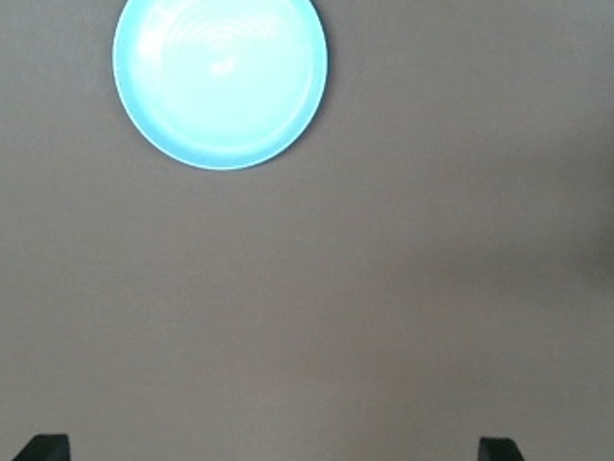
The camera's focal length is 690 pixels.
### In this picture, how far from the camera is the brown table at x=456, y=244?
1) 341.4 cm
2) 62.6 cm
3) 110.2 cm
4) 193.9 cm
2

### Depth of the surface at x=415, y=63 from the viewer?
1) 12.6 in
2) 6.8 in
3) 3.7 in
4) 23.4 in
4

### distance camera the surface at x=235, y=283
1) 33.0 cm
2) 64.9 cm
2

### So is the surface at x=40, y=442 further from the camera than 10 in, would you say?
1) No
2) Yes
1

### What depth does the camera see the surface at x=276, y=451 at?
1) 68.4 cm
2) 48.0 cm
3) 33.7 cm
1

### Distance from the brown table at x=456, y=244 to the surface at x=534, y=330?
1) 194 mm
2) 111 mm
2

